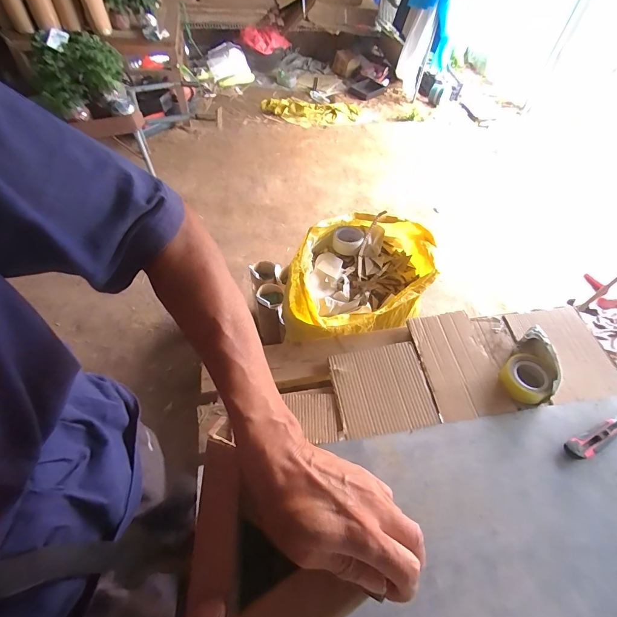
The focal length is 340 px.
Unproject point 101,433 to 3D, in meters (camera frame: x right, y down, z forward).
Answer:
(-0.255, 0.154, 0.430)

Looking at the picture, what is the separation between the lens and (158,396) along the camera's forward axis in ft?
4.80

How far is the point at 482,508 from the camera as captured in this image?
59.4 centimetres

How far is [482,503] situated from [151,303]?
175.0cm

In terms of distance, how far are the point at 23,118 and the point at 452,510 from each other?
749mm

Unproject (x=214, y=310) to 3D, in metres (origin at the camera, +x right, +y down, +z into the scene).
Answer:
(-0.082, 0.001, 0.297)

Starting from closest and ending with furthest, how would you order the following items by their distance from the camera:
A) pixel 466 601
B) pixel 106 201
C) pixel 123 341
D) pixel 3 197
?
pixel 3 197 → pixel 106 201 → pixel 466 601 → pixel 123 341

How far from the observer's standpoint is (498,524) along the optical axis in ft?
1.91

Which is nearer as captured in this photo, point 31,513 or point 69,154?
point 69,154

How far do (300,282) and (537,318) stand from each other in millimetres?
595

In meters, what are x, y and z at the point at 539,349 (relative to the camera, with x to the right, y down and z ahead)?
(0.500, 0.087, 0.709)

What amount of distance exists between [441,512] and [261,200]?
2.09m

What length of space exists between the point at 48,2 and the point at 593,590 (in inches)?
127.79

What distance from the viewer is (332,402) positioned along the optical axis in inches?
27.89

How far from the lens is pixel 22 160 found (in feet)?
0.71

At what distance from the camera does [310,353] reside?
2.541 ft

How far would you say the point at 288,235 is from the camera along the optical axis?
2.14 m

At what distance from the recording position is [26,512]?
13.54 inches

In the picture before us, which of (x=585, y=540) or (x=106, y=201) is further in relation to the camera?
(x=585, y=540)

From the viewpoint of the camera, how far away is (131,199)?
10.90 inches

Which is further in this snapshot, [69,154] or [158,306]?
[158,306]

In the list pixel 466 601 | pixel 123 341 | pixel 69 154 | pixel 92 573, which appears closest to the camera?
pixel 69 154

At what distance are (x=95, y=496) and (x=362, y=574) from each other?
12.62 inches
